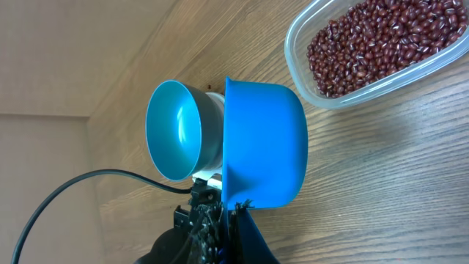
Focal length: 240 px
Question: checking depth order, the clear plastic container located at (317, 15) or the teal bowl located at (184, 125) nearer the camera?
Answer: The clear plastic container.

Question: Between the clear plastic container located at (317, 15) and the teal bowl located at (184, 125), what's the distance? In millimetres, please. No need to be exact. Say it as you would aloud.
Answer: Three hundred five millimetres.

